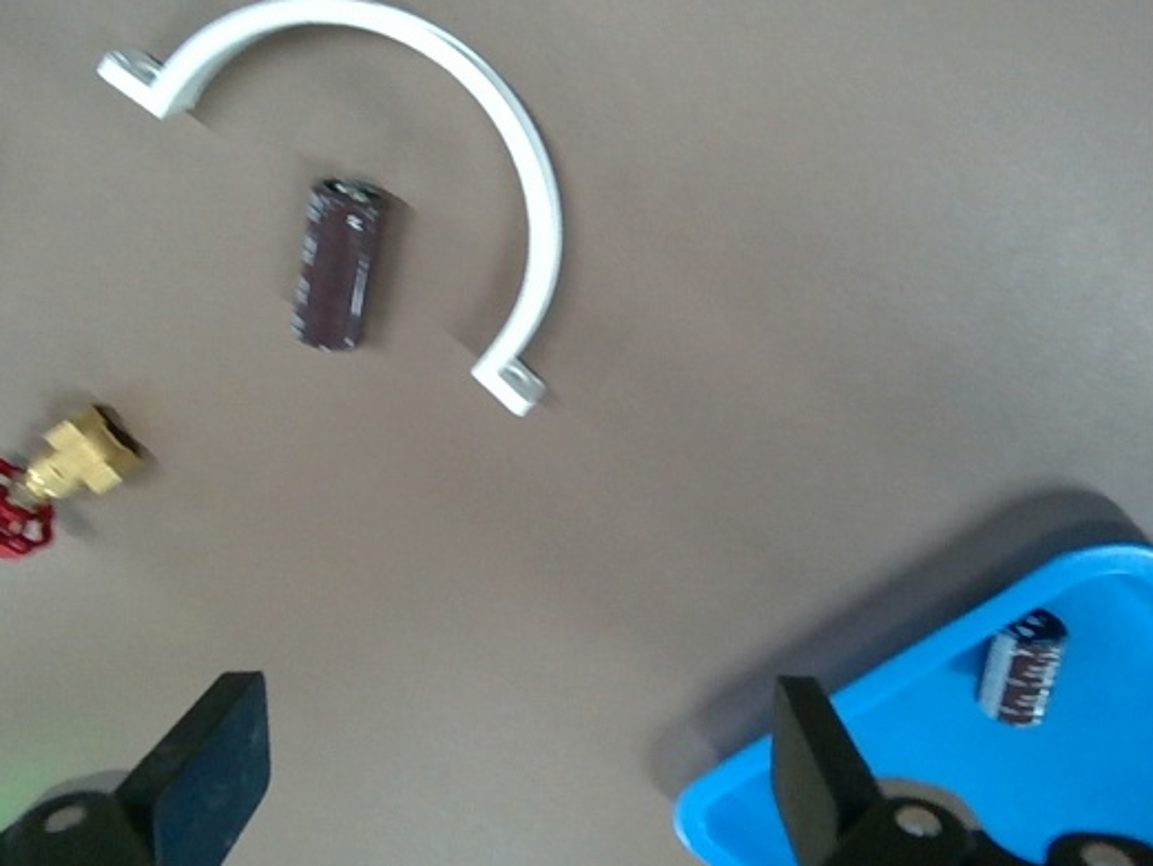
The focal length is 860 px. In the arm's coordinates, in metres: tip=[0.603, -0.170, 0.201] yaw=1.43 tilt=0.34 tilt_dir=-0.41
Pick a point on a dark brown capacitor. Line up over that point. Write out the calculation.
Dark brown capacitor: pixel (348, 211)
Going straight down, the gripper lands at: (592, 346)
Gap right in the picture ≈ -0.087 m
Gap up in the picture ≈ 0.060 m
Picture right, in the arm's axes = (cos(yaw), sin(yaw)) = (cos(1.43), sin(1.43)) = (0.140, 0.990)
Picture up, in the arm's axes = (-sin(yaw), cos(yaw)) = (-0.990, 0.140)
Move = gap right * picture right + gap up * picture up = -0.087 * (0.140, 0.990) + 0.060 * (-0.990, 0.140) = (-0.072, -0.078) m
Goal = tip + move = (0.603, -0.170) + (-0.072, -0.078) = (0.531, -0.248) m
Length of the move = sqrt((-0.072)^2 + (-0.078)^2) = 0.106 m
Lined up to begin with (within 0.02 m)? 0.106 >= 0.02, so no
